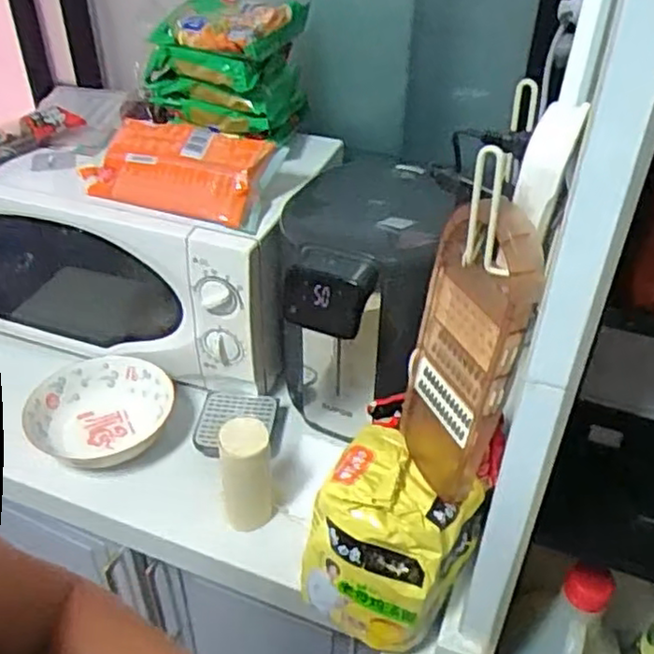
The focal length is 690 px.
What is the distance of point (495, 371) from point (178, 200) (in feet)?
1.535

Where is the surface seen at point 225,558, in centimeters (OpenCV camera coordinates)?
(-11.2, 25.6, 76.2)

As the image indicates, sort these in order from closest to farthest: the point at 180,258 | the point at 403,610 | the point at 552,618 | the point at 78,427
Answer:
the point at 552,618 → the point at 403,610 → the point at 180,258 → the point at 78,427

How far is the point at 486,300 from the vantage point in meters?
0.559

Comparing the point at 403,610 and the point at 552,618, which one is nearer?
the point at 552,618

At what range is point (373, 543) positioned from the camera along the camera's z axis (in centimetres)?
61.3

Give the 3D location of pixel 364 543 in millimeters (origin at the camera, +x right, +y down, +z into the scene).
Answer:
(34, 194, 617)

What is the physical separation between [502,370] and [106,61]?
88.3 centimetres

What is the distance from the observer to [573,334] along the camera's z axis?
1.379 feet

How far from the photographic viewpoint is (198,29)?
34.12 inches

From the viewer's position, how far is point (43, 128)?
3.193 feet

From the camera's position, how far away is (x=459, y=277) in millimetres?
568

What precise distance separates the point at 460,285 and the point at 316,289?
183 millimetres

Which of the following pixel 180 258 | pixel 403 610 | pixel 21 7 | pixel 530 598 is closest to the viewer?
pixel 530 598

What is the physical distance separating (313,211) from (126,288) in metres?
0.478

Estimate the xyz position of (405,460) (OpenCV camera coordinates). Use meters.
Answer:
(0.076, 0.129, 0.670)

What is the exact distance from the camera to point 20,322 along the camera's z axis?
1.007 meters

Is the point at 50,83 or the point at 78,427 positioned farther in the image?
the point at 50,83

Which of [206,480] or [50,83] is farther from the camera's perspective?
[50,83]

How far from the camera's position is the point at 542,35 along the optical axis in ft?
2.583

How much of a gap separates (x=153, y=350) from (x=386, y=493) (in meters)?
0.440

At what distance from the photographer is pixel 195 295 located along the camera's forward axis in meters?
0.832

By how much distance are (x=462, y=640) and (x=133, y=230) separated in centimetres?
57.0
